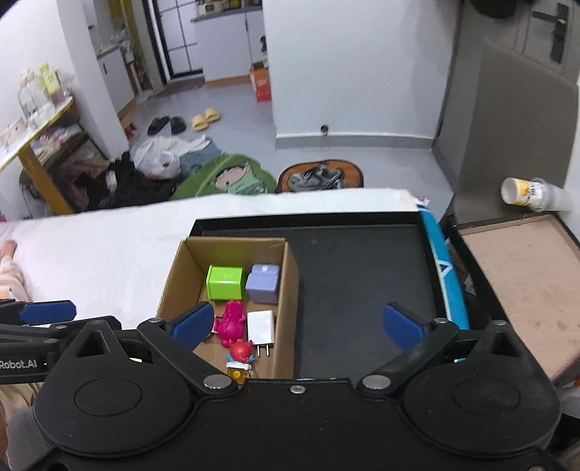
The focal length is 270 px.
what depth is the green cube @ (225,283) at ~37.4 centimeters.
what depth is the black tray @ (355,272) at ~43.3 centimeters.
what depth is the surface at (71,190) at ~118.5 centimeters.
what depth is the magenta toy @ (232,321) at ~35.7 centimeters.
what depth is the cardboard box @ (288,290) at ~33.4 centimeters.
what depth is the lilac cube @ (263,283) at ~37.4 centimeters.
